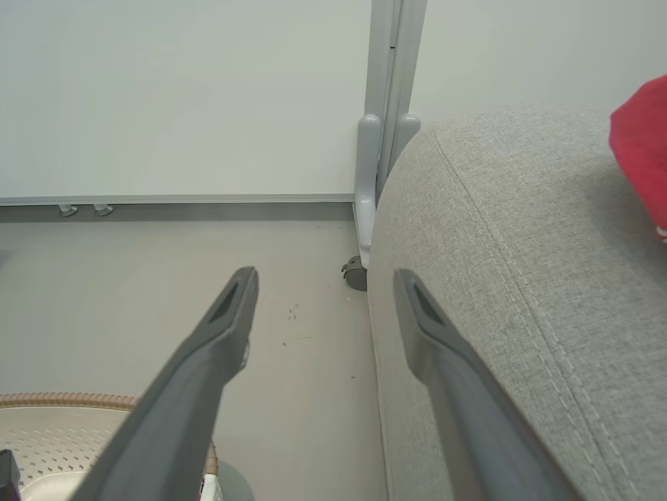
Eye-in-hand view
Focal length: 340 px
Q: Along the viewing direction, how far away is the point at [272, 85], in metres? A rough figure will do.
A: About 0.56 m from the camera.
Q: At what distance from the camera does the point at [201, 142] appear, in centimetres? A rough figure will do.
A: Approximately 62 cm.
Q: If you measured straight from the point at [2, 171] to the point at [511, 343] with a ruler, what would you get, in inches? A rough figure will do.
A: Looks like 36 in.
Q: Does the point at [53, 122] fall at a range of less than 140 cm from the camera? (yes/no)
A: Yes
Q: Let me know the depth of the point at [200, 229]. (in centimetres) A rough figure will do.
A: Around 72 cm.
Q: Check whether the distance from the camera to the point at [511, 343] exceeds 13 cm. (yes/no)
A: Yes
